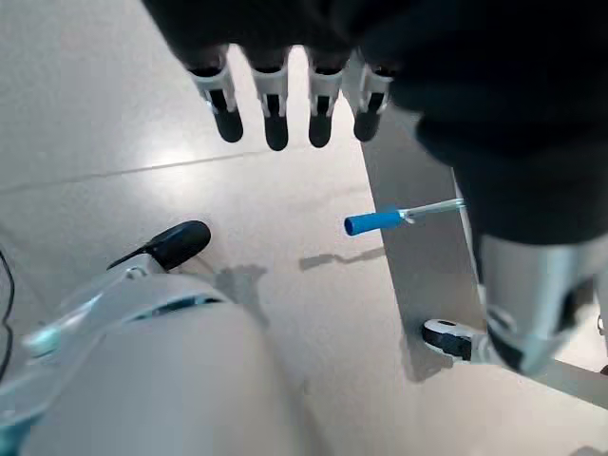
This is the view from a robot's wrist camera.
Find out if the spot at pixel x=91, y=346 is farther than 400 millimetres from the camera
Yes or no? No
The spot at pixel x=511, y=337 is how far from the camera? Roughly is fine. Roughly 147 millimetres from the viewpoint.
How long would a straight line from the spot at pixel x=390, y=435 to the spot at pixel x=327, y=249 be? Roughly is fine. My estimate is 501 millimetres.
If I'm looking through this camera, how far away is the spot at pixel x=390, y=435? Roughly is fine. Depth: 748 millimetres.
